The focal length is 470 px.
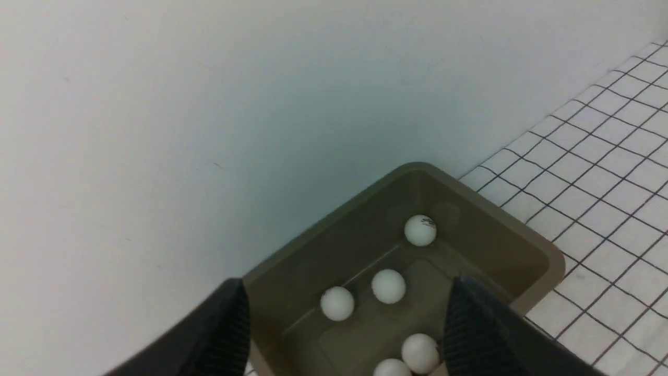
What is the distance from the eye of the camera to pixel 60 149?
0.361m

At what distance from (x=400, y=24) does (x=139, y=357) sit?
0.438m

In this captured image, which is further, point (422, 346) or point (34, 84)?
point (422, 346)

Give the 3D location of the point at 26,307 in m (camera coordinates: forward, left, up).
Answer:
(0.417, 0.272, -0.100)

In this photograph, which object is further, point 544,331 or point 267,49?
point 544,331

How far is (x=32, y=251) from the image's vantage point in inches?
15.49

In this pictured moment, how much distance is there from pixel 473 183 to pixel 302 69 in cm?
34.3

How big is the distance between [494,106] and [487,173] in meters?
0.114

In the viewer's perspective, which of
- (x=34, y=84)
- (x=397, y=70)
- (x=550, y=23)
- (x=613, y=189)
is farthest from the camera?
(x=613, y=189)

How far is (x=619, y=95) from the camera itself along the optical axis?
2.554 feet

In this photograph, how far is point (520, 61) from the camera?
0.584 m

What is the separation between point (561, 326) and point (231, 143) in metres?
0.410

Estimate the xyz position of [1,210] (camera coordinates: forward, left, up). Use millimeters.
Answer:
(363, 257, -13)

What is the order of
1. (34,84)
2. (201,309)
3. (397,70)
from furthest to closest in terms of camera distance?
(397,70) > (34,84) > (201,309)

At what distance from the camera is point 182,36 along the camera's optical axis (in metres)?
0.363

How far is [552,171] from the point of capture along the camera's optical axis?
0.700 metres

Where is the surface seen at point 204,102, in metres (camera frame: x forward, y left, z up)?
(0.401, 0.111, 0.078)

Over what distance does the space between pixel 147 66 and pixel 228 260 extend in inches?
9.03

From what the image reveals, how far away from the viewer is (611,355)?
19.44 inches

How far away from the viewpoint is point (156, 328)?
509 millimetres

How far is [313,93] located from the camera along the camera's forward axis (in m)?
0.454

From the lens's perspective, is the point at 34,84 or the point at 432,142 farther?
the point at 432,142

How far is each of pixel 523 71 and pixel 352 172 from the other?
0.852 ft
